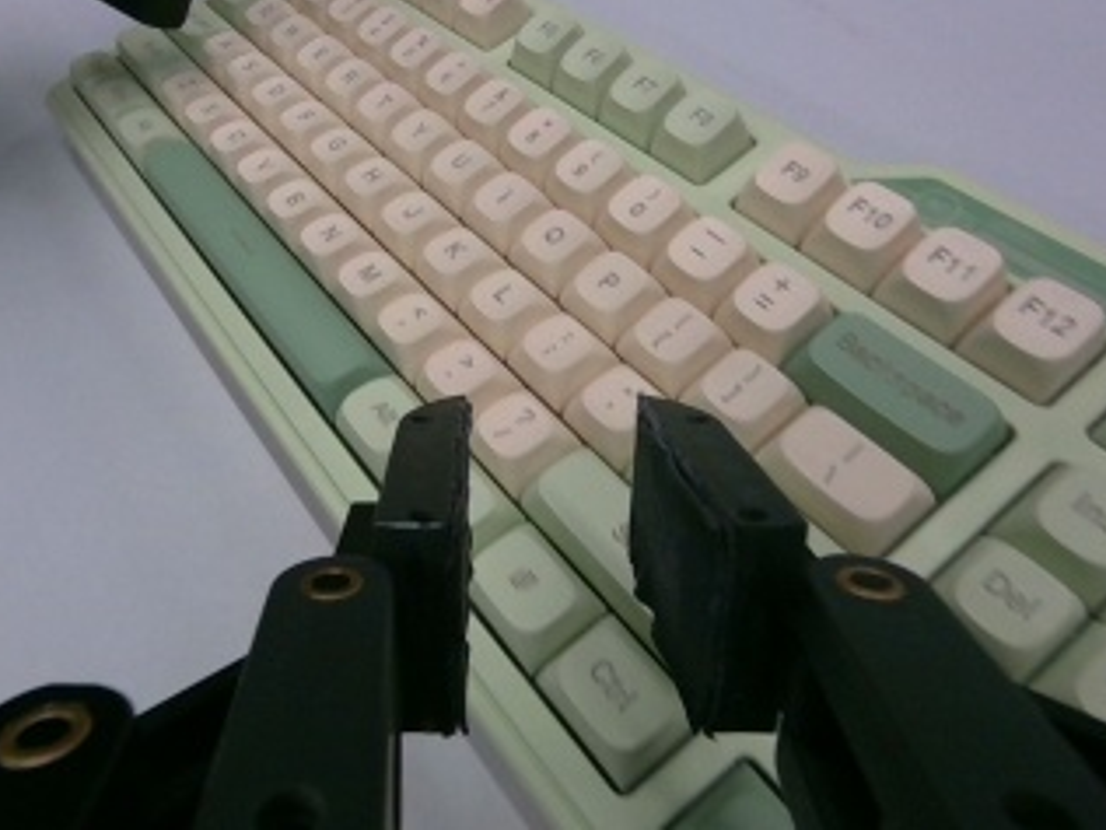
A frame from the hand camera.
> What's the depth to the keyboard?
7.7 inches.
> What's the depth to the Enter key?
5.3 inches.
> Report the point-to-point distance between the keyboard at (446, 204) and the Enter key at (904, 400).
4.6 inches.
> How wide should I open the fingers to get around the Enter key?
0.7 inches.
